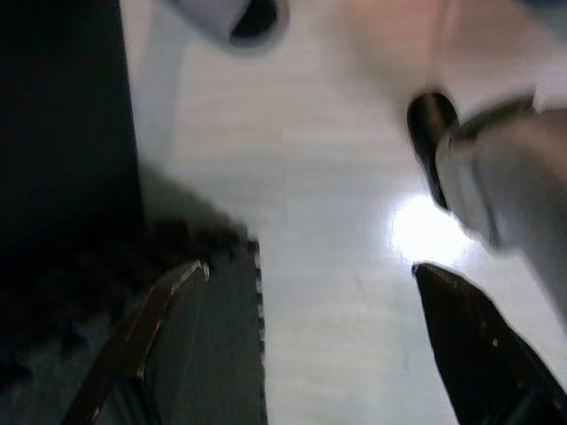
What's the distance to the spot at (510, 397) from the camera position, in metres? Estimated at 0.067 m.
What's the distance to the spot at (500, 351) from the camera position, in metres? Estimated at 0.070 m.
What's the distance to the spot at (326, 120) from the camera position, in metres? Estimated at 0.565 m.
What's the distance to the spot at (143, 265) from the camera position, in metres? Estimated at 0.493 m.
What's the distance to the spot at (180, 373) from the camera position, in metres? Estimated at 0.086 m.
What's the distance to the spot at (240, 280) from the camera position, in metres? Estimated at 0.583 m.
